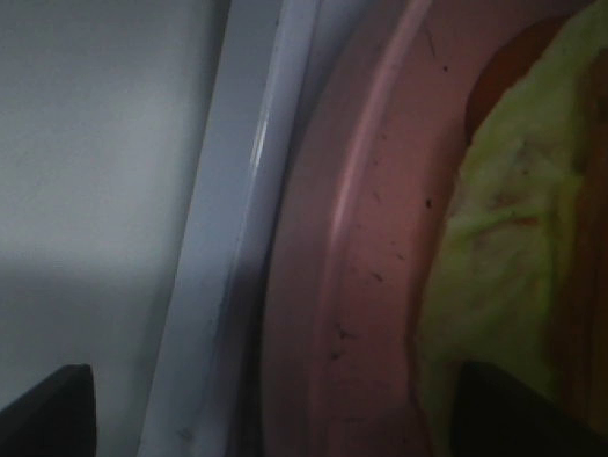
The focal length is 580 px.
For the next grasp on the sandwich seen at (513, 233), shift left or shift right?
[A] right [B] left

[A] right

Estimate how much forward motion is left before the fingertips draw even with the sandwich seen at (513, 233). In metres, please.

0.008 m.

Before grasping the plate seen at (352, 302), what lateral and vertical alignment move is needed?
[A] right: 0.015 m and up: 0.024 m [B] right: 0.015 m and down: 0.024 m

[A] right: 0.015 m and up: 0.024 m

